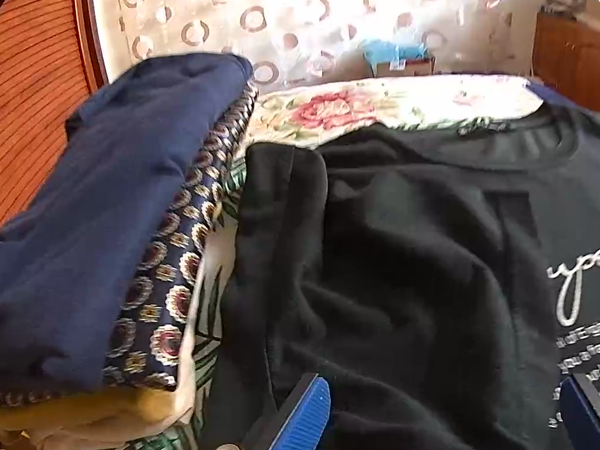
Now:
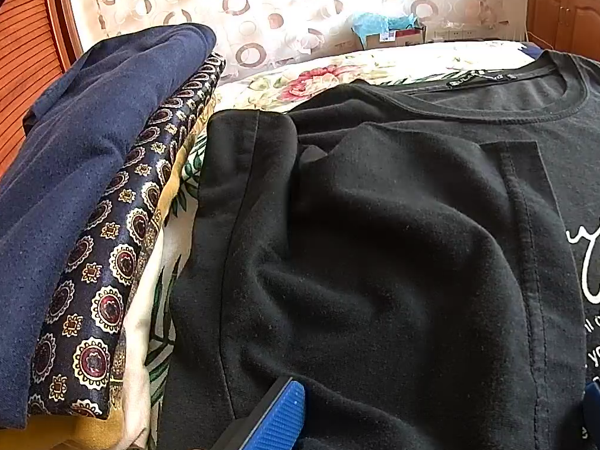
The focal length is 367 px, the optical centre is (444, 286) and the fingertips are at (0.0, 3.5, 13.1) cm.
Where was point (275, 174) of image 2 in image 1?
[312, 205]
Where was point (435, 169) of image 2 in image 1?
[443, 210]
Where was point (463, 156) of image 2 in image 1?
[466, 201]
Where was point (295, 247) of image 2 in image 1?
[328, 266]
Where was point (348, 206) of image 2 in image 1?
[373, 237]
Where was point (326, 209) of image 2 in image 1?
[354, 238]
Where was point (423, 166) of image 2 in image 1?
[434, 207]
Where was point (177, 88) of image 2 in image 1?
[221, 115]
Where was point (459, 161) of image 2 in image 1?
[463, 204]
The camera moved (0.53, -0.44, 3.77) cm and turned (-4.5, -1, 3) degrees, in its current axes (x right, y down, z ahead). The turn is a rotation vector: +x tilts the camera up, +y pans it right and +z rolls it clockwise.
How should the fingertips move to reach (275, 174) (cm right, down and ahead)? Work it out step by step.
Same point in image 1: (312, 205)
Lens distortion: too large to triangulate
Depth by eye: about 16.0 cm
Right of the camera: about -8.3 cm
Down from the camera: about -5.5 cm
Offset = (right, down, depth) - fingertips = (-8.3, -5.5, 16.0) - (0.0, 3.5, 13.1) = (-8.3, -9.0, 2.9) cm
Would the fingertips close on that exact spot? no
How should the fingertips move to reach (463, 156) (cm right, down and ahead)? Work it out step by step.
Same point in image 1: (466, 201)
Lens distortion: too large to triangulate
Depth by eye: about 16.5 cm
Right of the camera: about 0.9 cm
Down from the camera: about -6.1 cm
Offset = (right, down, depth) - fingertips = (0.9, -6.1, 16.5) - (0.0, 3.5, 13.1) = (0.9, -9.6, 3.4) cm
Would the fingertips close on that exact spot? no
